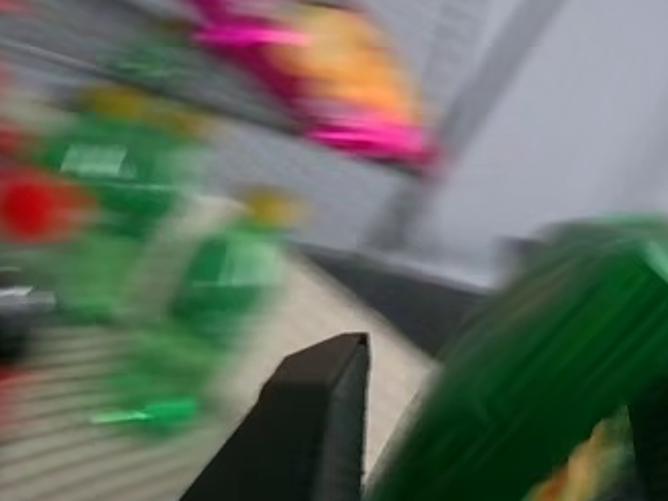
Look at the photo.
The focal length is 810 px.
- quick q: the spot at column 475, row 383 under 190mm from the cam?
- Yes.
- Find the distance between the spot at column 96, row 263 and the bag seen at column 522, row 418.
- 434mm.
- What's the distance from my viewpoint to the bag seen at column 522, row 418?
- 88mm.
- camera to the spot at column 614, row 298 distance pls
- 79mm.
- Give me the depth of the spot at column 72, row 377.
- 479mm.
- Which is further off, the spot at column 96, row 263 or the spot at column 459, row 387?
- The spot at column 96, row 263.
- Is the spot at column 355, row 119 less than 630mm out from the lens?
- Yes.
- the depth at the spot at column 495, row 400?
- 90mm.
